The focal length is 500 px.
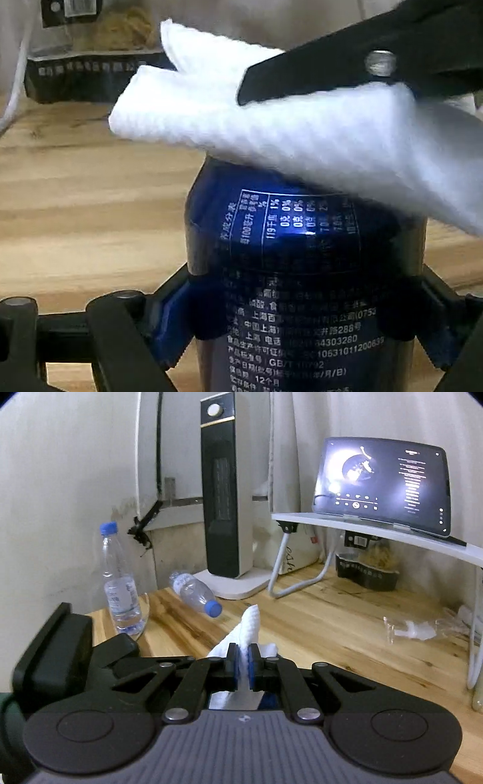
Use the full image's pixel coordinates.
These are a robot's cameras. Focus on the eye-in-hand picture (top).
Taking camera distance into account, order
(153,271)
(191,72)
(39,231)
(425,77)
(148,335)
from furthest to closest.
(39,231) > (153,271) > (191,72) > (148,335) > (425,77)

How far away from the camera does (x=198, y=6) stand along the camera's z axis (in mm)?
677

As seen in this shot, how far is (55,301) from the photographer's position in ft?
0.814

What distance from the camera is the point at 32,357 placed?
77 mm

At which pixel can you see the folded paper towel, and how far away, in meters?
[339,141], 0.095 meters

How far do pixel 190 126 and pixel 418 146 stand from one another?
5.7 cm

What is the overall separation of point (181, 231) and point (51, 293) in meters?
0.097

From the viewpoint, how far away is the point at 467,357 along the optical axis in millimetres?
75

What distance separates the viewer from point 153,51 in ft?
2.060

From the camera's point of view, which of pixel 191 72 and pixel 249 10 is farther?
pixel 249 10

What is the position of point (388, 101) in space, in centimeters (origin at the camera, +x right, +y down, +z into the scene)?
(2.6, -1.7, 8.4)

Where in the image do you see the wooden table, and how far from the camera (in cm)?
[38,181], 39.7 cm

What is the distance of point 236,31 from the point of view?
0.708 meters

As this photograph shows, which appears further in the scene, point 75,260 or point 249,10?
point 249,10

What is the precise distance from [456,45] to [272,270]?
0.060m

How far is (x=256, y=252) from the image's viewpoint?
10.6cm

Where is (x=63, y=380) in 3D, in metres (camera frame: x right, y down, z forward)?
(-0.077, 0.078, 0.192)

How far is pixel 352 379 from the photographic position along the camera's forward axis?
4.41 inches

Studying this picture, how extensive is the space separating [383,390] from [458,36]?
0.295ft

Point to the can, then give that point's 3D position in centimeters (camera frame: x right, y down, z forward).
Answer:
(306, 268), at (1.3, 1.5, 10.4)
